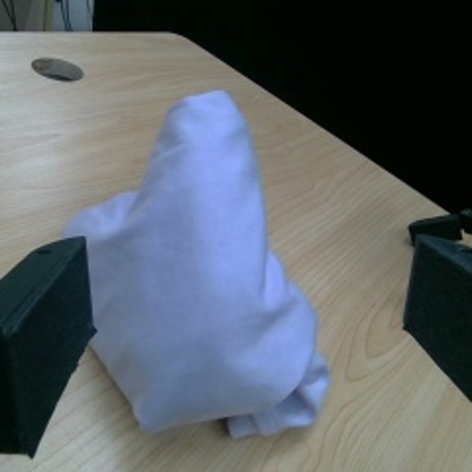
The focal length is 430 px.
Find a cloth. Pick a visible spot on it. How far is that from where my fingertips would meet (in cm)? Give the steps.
Where the fingertips would meet: at (241, 264), depth ≈ 11.4 cm
Cloth: at (203, 341), depth ≈ 16.4 cm
Forward = object depth - fingertip depth = 16.4 - 11.4 = 5.0 cm
Right of the fingertips ≈ -1.0 cm
Down from the fingertips ≈ 3.3 cm
Distance = sqrt(forward^2 + right^2 + down^2) = sqrt(5.0^2 + (-1.0)^2 + 3.3^2) = 6.1 cm
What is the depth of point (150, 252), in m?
0.181
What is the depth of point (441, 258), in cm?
8.6
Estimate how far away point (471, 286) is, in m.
0.078
